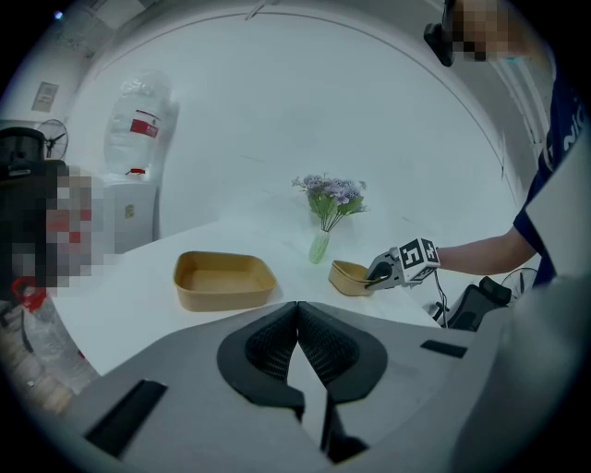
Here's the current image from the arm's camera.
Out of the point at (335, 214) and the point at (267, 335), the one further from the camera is the point at (335, 214).
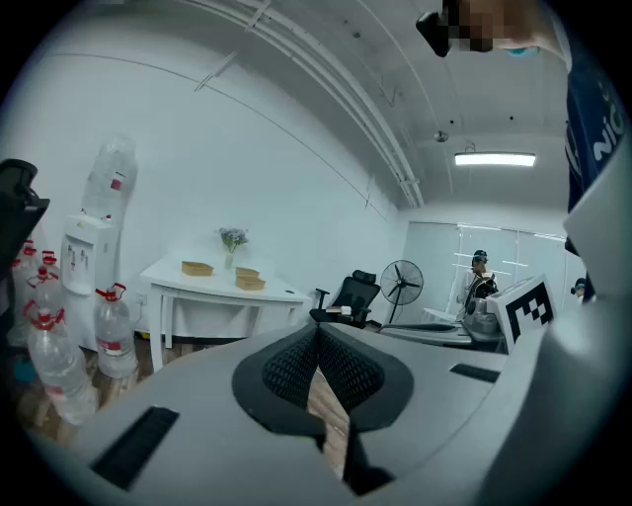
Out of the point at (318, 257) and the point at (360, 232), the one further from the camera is the point at (360, 232).
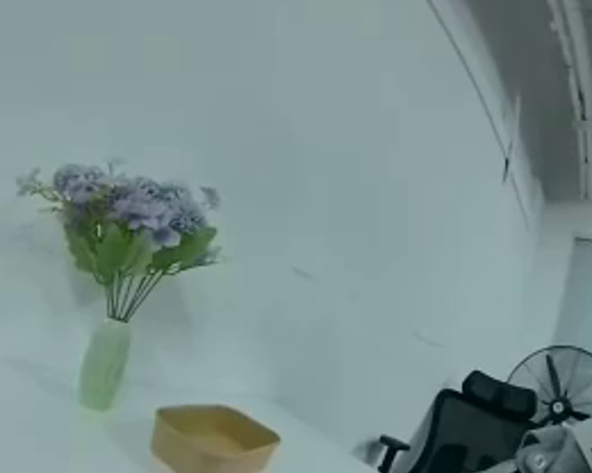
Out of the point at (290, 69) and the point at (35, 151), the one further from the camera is the point at (290, 69).
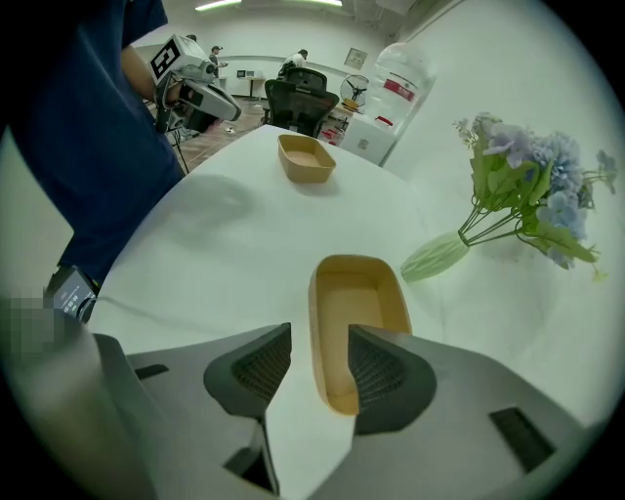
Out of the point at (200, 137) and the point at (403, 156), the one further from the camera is the point at (200, 137).
